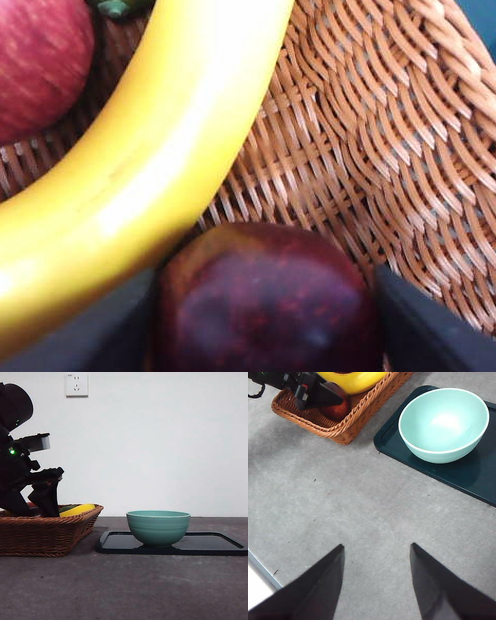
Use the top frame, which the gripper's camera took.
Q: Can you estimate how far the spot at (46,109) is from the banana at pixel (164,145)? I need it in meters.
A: 0.040 m
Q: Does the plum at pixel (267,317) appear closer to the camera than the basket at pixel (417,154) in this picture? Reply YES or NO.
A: YES
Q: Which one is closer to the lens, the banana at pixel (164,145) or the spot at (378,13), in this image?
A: the banana at pixel (164,145)
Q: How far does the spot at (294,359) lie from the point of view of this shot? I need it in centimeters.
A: 9.7 cm
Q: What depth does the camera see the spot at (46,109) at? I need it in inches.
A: 5.6 in
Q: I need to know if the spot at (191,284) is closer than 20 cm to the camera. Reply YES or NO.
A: YES
